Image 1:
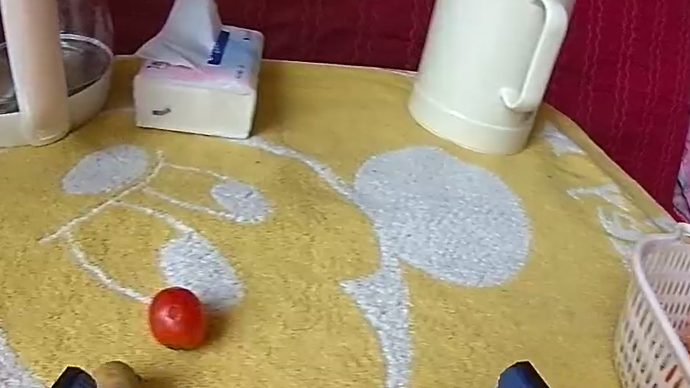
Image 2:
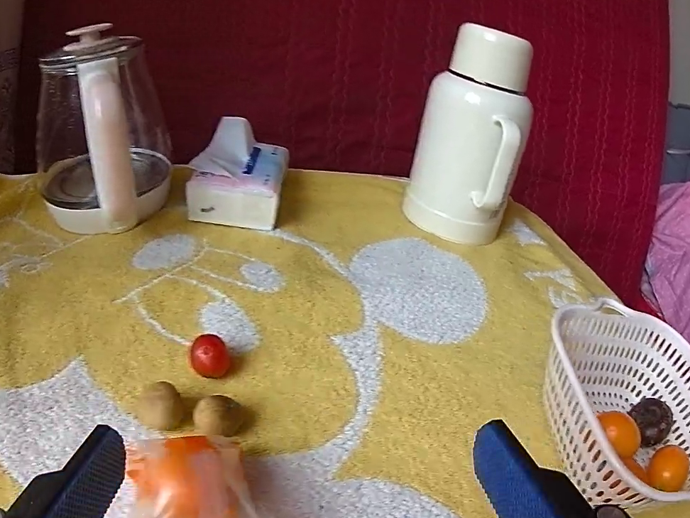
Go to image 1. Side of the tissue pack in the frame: left.
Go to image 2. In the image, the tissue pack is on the left.
